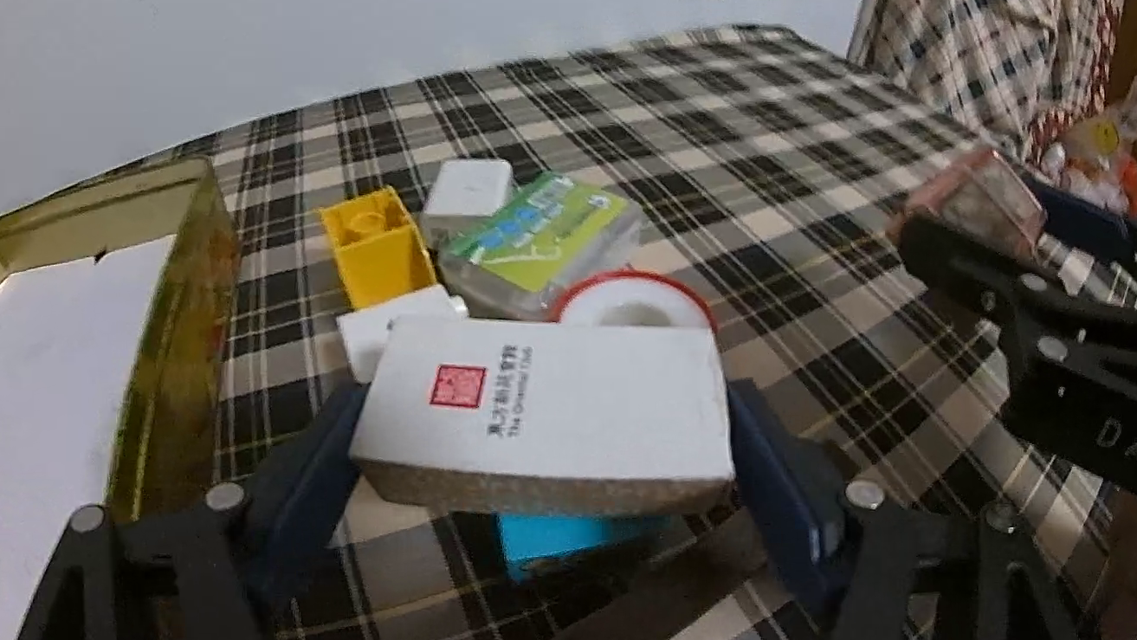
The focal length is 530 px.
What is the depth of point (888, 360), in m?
0.187
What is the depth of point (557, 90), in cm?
40.3
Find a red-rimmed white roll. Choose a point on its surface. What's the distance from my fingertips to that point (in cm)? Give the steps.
Where the fingertips would meet: at (544, 387), depth ~ 13.1 cm
Red-rimmed white roll: at (629, 307), depth ~ 18.8 cm
Forward = object depth - fingertip depth = 18.8 - 13.1 = 5.7 cm
Right of the fingertips ~ 3.1 cm
Down from the fingertips ~ -1.4 cm
Straight-line distance = sqrt(forward**2 + right**2 + down**2) = sqrt(5.7**2 + 3.1**2 + (-1.4)**2) = 6.6 cm
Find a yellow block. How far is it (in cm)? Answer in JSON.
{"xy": [378, 255], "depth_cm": 18.7}
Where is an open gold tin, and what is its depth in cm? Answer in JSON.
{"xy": [188, 315], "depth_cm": 16.5}
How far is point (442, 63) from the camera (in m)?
0.426
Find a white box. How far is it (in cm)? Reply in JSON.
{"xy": [552, 402], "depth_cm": 11.1}
